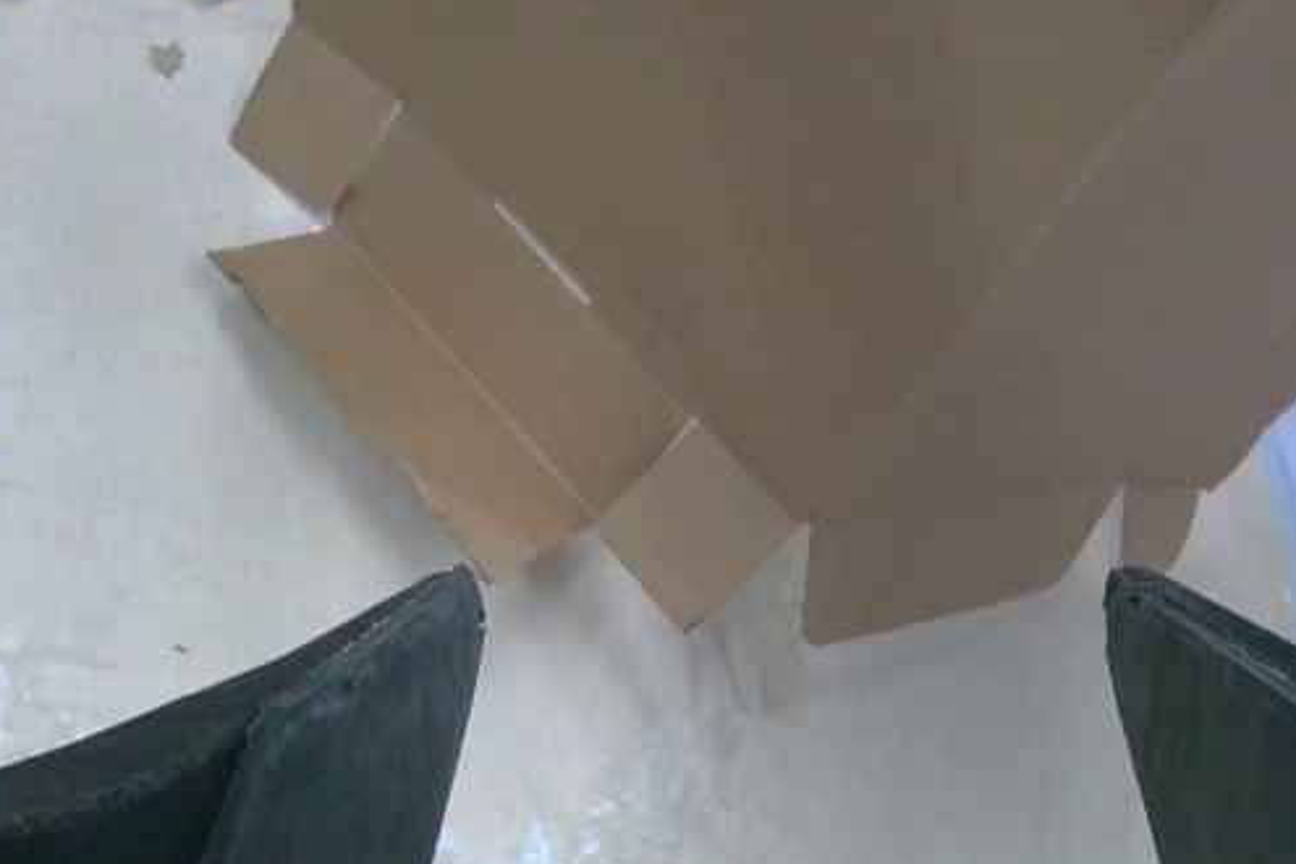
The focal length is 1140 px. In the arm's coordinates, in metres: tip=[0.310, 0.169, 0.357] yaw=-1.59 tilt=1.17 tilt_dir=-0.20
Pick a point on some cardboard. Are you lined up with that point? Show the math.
Cardboard: pixel (867, 134)
Where the gripper would land if lowered straight down: (461, 685)
Error right in the picture ≈ 0.073 m
Error up in the picture ≈ 0.145 m
Picture right, in the arm's axes = (cos(yaw), sin(yaw)) = (cos(-1.59), sin(-1.59)) = (-0.019, -1.000)
Picture up, in the arm's axes = (-sin(yaw), cos(yaw)) = (1.000, -0.019)
Move = error right × picture right + error up × picture up = 0.073 × (-0.019, -1.000) + 0.145 × (1.000, -0.019) = (0.144, -0.076) m
Goal = tip + move = (0.310, 0.169) + (0.144, -0.076) = (0.454, 0.093) m
Length of the move = √(0.144² + (-0.076)²) = 0.163 m
Lined up (within 0.02 m)? 0.163 ≥ 0.02, so no
